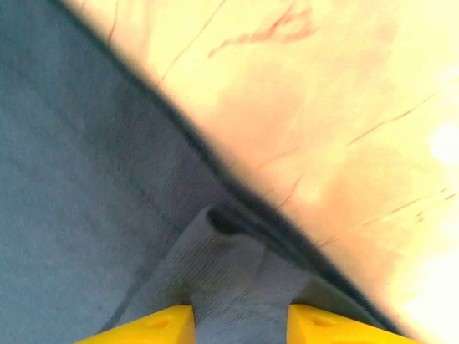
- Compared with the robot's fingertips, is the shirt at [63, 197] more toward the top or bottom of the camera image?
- top
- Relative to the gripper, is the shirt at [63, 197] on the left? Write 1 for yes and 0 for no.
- 1
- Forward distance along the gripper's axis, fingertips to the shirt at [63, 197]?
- approximately 1.7 cm
